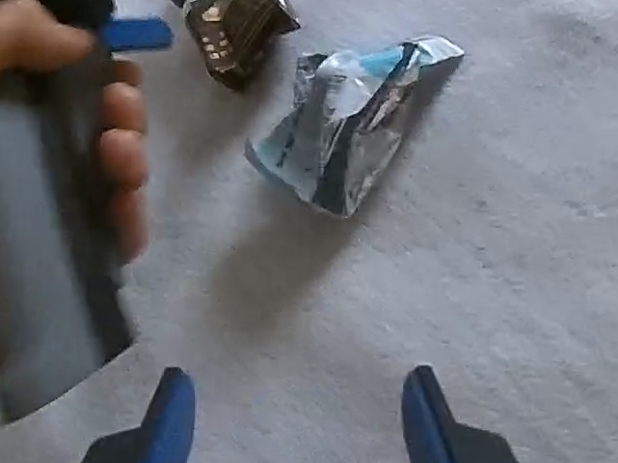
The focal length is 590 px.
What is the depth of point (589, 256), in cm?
16.7
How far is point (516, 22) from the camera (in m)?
0.218
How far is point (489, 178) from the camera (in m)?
0.199
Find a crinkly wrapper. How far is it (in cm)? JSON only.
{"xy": [352, 121], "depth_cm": 20.6}
